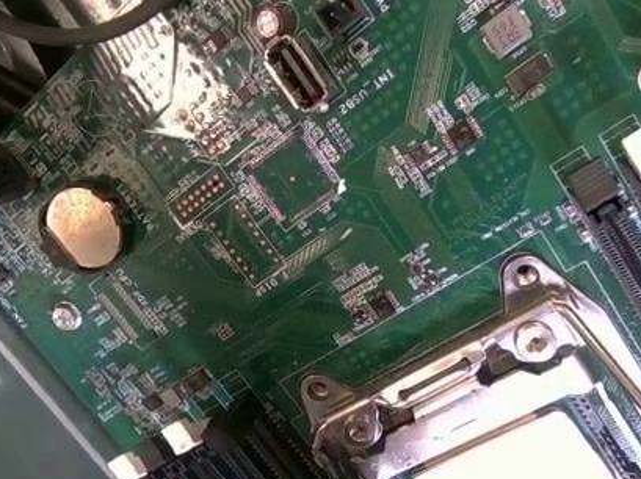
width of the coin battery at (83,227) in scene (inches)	0.8
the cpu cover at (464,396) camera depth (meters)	0.140
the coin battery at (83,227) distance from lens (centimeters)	14.7
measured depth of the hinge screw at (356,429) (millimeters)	151
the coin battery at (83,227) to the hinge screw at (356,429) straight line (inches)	3.2
